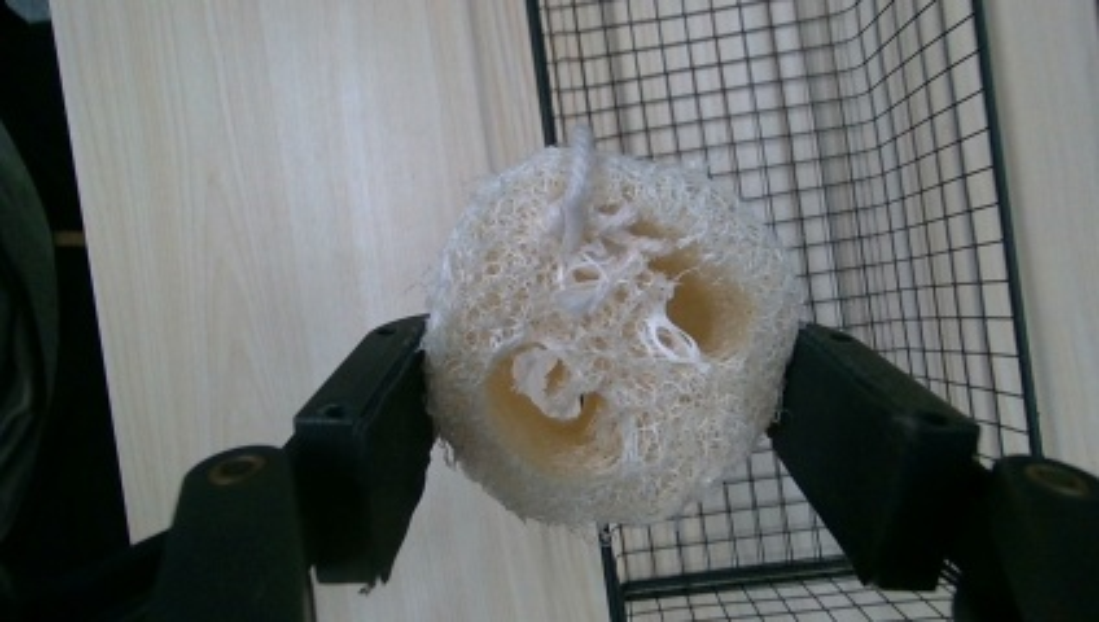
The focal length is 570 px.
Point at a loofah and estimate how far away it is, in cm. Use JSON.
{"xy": [615, 299], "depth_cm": 7.4}
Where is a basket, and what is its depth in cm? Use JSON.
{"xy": [817, 97], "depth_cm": 26.0}
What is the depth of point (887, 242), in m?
0.257
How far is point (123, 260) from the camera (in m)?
0.282
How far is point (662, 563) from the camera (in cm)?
26.6
